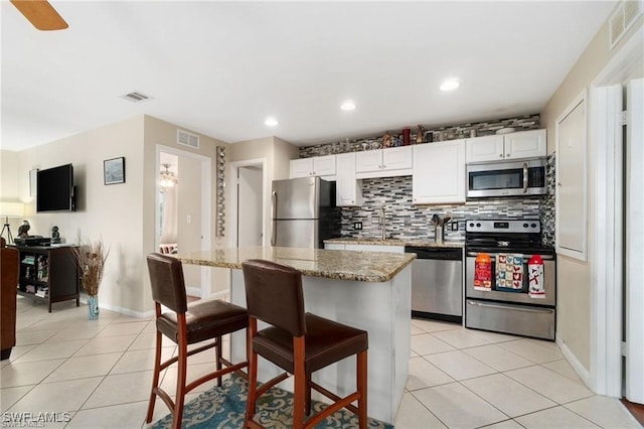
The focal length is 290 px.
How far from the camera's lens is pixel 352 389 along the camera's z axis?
1688mm

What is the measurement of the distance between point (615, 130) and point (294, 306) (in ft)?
7.54

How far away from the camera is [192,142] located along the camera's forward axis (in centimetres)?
399

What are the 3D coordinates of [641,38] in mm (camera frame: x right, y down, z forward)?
(1622, -892, 1455)

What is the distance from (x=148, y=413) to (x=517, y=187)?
3727mm

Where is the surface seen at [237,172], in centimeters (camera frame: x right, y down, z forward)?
(-135, -67, 462)

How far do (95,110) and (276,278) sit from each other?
3479 millimetres

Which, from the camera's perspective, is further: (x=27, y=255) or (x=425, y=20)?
(x=27, y=255)

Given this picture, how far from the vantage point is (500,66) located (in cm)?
233

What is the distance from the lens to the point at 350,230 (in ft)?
14.3

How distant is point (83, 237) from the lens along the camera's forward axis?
405cm

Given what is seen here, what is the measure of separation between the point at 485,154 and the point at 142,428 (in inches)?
149

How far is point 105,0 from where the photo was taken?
164 cm

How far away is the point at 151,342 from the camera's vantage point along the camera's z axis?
8.80ft

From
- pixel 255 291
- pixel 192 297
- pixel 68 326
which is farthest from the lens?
pixel 192 297

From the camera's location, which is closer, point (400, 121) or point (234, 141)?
point (400, 121)

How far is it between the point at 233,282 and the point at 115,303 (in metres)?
2.61

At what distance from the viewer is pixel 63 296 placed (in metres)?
3.75

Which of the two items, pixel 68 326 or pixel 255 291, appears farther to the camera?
pixel 68 326

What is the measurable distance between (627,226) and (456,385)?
149cm

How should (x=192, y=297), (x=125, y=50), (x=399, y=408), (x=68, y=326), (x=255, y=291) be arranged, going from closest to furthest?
(x=255, y=291) → (x=399, y=408) → (x=125, y=50) → (x=68, y=326) → (x=192, y=297)

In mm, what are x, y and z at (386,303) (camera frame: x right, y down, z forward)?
(353, 485, 1560)

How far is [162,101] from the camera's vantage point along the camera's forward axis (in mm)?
3016
